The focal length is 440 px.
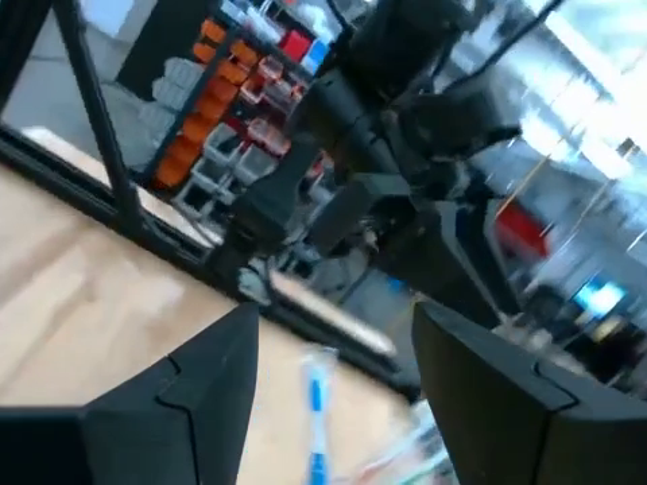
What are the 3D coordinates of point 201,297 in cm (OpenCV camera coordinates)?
(-16.3, 7.3, 56.9)

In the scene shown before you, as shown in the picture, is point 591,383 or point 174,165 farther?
point 174,165

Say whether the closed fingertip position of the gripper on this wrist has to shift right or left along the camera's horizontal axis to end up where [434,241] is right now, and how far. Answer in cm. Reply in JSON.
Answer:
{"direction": "right", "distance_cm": 5.9}

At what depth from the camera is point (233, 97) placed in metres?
2.259

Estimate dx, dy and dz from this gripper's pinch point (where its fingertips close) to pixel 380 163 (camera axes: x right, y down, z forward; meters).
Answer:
(0.034, -0.070, 0.176)

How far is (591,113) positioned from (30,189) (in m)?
4.962

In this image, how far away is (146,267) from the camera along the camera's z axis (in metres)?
0.540

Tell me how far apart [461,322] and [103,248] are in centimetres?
51.3

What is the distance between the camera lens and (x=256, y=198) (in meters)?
0.575

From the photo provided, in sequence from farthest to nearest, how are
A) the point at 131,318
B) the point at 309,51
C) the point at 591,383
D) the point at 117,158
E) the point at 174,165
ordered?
the point at 174,165 > the point at 309,51 > the point at 117,158 > the point at 131,318 > the point at 591,383

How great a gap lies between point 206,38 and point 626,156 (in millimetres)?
4131

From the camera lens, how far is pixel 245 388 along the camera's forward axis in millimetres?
88

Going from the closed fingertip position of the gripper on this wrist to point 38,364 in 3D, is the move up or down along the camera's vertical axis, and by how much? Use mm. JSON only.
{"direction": "down", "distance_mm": 78}

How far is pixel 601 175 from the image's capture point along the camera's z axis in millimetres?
4563

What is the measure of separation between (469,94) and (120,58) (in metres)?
4.585

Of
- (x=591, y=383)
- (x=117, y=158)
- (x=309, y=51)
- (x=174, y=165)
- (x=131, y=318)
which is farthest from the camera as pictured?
(x=174, y=165)

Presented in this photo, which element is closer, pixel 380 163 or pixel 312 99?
pixel 380 163

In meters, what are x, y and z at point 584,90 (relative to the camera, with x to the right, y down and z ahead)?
(2.472, -1.444, 4.310)

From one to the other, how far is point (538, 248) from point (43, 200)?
498.3cm

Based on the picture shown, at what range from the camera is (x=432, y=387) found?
0.315 feet

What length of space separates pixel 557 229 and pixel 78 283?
16.605ft

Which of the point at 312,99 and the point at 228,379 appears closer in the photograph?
the point at 228,379

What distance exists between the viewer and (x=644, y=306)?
4522 mm

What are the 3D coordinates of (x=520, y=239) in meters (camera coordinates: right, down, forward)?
(2.086, -0.034, 4.780)

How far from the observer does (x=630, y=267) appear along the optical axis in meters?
4.591

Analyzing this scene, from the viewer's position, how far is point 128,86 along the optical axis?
3.942 metres

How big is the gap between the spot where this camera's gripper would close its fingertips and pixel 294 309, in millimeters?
571
